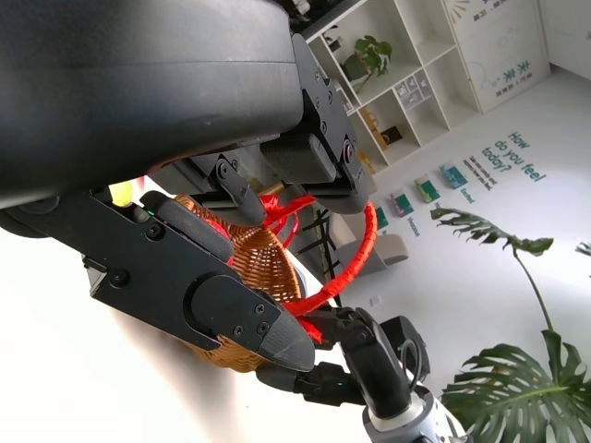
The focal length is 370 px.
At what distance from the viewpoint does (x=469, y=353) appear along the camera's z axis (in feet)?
8.328

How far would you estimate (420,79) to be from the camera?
3670 millimetres

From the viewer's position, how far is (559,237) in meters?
2.623

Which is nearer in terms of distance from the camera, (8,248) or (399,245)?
(8,248)

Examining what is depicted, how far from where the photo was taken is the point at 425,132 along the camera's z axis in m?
4.059

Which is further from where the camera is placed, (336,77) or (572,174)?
(336,77)

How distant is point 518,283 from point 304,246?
5.738ft

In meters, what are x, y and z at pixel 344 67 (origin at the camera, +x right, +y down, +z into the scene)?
(0.438, -1.519, 3.598)

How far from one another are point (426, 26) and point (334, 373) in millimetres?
3885

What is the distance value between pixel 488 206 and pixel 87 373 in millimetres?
3346

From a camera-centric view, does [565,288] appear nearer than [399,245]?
Yes

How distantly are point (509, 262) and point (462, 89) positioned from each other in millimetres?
1975

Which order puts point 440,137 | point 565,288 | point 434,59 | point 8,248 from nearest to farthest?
1. point 8,248
2. point 565,288
3. point 434,59
4. point 440,137

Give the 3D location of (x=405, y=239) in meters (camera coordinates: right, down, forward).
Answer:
(0.981, 0.167, 3.410)

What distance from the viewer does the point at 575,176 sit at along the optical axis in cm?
280.6

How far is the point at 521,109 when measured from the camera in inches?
137.46

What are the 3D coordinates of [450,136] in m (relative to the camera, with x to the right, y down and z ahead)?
(1.580, -0.904, 3.848)

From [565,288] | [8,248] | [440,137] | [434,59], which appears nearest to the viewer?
[8,248]

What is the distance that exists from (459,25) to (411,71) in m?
0.542

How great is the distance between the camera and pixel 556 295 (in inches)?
95.14

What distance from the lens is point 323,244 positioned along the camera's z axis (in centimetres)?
337.8

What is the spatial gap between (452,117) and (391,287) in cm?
200.5

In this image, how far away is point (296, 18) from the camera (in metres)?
3.294
